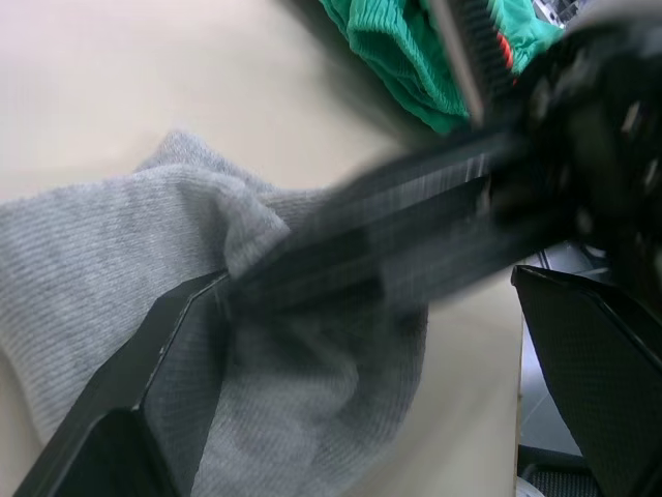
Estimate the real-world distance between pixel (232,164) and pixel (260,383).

From pixel (232,164) to pixel (260,383) it is 2.5 in.

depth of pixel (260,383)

Pixel (260,383) sits 3.4 in from the camera.

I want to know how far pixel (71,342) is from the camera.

The range from the camera to pixel (71,342) is 2.7 in.

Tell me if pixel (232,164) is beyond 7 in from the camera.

No

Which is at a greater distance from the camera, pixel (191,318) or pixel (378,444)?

Seen from the camera, of pixel (191,318) and pixel (378,444) the further one is pixel (378,444).

